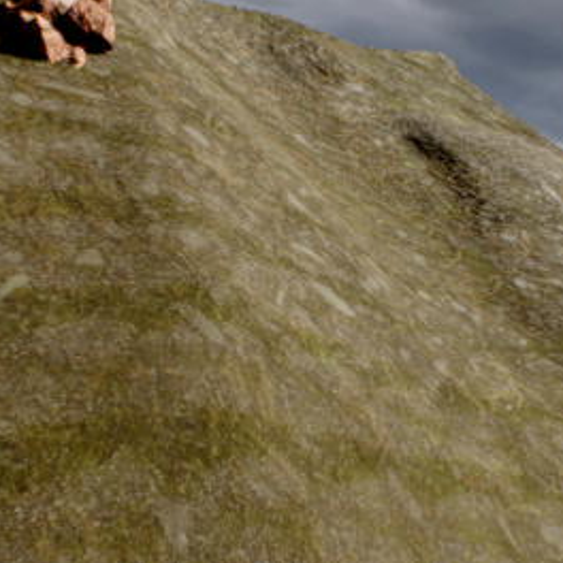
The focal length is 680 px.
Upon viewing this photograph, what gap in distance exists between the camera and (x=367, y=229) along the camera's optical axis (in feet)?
90.7

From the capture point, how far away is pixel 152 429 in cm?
1218

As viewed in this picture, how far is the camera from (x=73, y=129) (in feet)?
58.3

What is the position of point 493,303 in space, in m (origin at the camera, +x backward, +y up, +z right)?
(-27.64, -0.83, 8.61)

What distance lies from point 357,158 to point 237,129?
1288 cm

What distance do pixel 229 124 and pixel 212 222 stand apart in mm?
6972

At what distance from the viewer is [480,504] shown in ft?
53.4

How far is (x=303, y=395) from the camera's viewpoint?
14.9 metres

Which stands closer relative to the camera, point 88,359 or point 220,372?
point 88,359

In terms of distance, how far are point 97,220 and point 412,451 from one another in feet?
29.8

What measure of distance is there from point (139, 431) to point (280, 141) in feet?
67.1

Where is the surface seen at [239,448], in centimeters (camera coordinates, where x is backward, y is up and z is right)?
(-1263, -302, -75)

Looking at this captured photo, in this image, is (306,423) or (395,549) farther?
(306,423)

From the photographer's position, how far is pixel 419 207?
108ft

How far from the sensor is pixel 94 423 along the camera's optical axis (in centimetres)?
1186

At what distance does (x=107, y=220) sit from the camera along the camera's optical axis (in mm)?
15680

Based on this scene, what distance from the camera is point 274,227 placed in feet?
66.0

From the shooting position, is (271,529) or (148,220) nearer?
(271,529)

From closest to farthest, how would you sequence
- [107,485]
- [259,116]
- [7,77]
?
[107,485] → [7,77] → [259,116]

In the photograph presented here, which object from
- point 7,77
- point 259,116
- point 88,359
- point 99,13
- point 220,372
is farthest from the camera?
point 259,116

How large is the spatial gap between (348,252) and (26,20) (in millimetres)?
12270

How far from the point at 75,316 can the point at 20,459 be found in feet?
10.5

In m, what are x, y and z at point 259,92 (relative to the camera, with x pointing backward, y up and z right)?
(-35.95, 10.14, -1.18)
